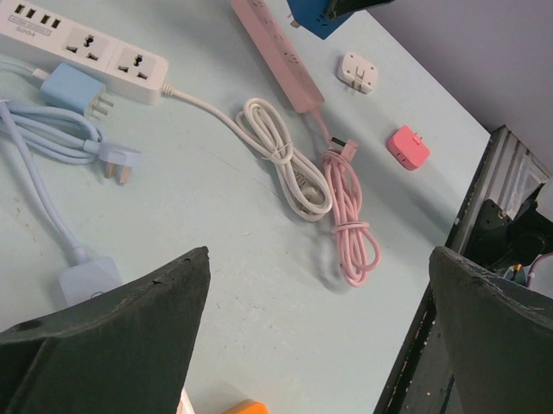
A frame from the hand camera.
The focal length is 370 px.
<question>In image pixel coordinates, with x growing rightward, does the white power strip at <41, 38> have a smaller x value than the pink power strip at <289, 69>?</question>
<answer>Yes.</answer>
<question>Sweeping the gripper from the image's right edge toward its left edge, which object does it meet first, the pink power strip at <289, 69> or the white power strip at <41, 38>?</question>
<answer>The pink power strip.</answer>
